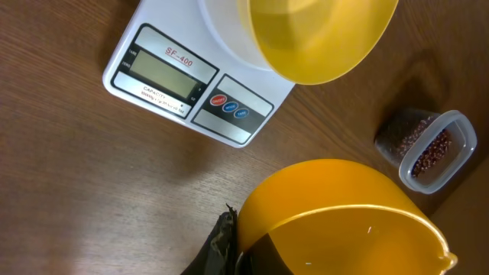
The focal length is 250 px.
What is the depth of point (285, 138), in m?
0.32
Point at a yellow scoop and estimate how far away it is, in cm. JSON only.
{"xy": [315, 35], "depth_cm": 20.9}
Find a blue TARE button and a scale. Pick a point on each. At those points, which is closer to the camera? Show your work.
Blue TARE button: pixel (230, 106), depth ≈ 23.7 cm
Scale: pixel (187, 69), depth ≈ 20.2 cm
Comparison: 20.2 < 23.7
Answer: scale
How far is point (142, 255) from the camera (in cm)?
30.9
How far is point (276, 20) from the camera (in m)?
0.19
